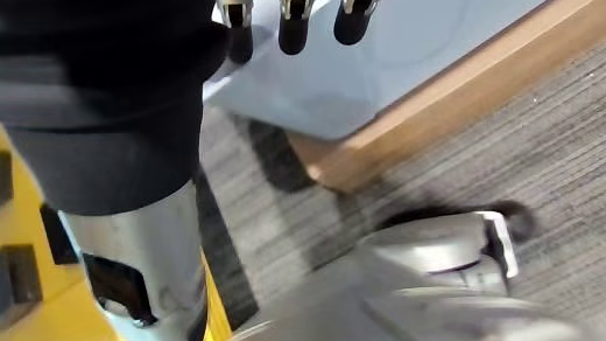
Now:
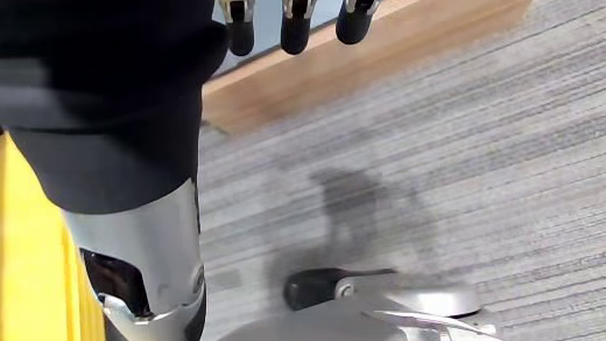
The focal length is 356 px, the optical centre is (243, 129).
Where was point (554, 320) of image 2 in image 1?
out of view
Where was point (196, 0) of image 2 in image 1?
on the gripper
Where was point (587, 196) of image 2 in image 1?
out of view
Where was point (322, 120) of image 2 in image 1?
[477, 153]
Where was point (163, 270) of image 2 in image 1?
on the gripper
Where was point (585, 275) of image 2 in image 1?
out of view
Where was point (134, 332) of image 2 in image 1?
on the gripper
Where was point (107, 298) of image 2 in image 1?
on the gripper
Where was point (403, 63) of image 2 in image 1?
[565, 64]
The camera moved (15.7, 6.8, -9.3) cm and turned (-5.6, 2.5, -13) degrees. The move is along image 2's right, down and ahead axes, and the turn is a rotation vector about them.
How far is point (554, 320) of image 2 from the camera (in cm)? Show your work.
Match in image 1: out of view, so can't triangulate
Depth ≈ 44.5 cm
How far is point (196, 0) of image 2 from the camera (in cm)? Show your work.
Match in image 1: it moves with the camera, so can't triangulate
Depth ≈ 5.5 cm
